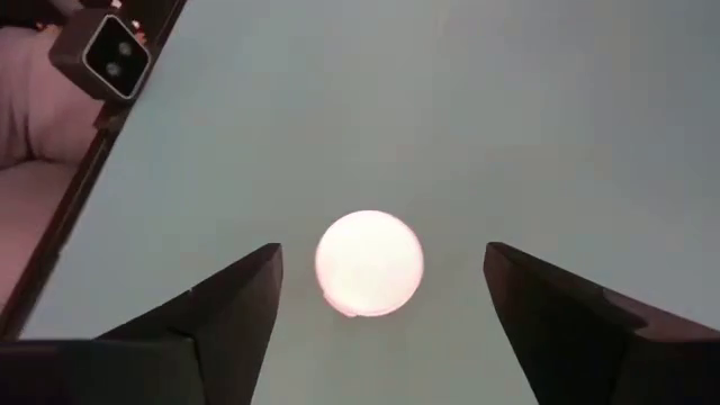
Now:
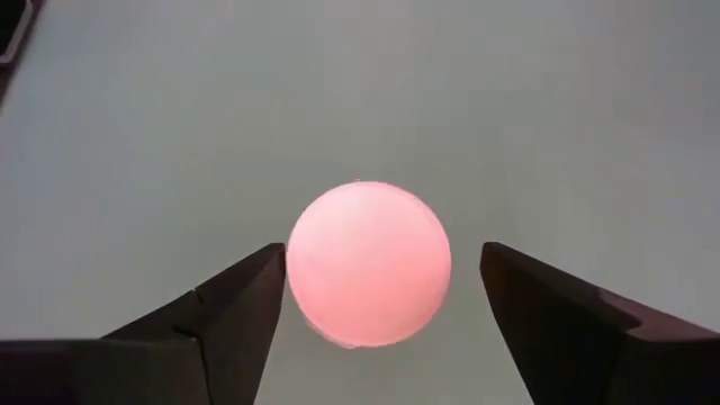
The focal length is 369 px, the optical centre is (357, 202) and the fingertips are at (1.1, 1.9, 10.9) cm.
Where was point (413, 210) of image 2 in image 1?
[400, 231]
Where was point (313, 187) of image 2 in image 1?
[337, 208]
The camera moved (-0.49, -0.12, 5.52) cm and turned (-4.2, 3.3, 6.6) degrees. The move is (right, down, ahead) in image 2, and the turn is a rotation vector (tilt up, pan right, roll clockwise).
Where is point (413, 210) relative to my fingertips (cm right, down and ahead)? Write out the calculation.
Same point in image 1: (400, 231)
Lens distortion: small
Corrected for the turn = (400, 231) rotated by (4.2, -3.3, -6.6) degrees = (380, 200)
Parallax in x = 380 - 413 = -33 px
Pixels from centre = 380 - 357 = 23 px
Depth = (focal length × move right - pixels from centre × move ahead) / parallax = (369 × (-0.49) - 23 × 5.52) / (-33) = (-180.81 - 126.96) / (-33) = -307.77 / (-33) = 9.3 cm
Right of the camera = (x - centre x) × depth / focal length = (413 - 357) × 9.3 / 369 = 1.4 cm
Down from the camera = (y - centre y) × depth / focal length = (210 - 202) × 9.3 / 369 = 0.2 cm
From the fingertips = (right, down, depth) - fingertips = (1.4, 0.2, 9.3) - (1.1, 1.9, 10.9) = (0.3, -1.7, -1.6) cm
Between the fingers? no
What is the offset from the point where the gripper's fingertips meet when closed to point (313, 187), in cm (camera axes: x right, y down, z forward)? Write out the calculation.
Same point in image 1: (337, 208)
Lens distortion: small
Corrected for the turn = (337, 208) rotated by (4.2, -3.3, -6.6) degrees = (315, 184)
Parallax in y = 184 - 187 = -3 px, too small to triangulate
Depth ≈ 17.5 cm
Right of the camera = (x - centre x) × depth / focal length = (313 - 357) × 17.5 / 369 = -2.1 cm
Down from the camera = (y - centre y) × depth / focal length = (187 - 202) × 17.5 / 369 = -0.7 cm
From the fingertips = (right, down, depth) - fingertips = (-2.1, -0.7, 17.5) - (1.1, 1.9, 10.9) = (-3.2, -2.6, 6.6) cm
Between the fingers? no
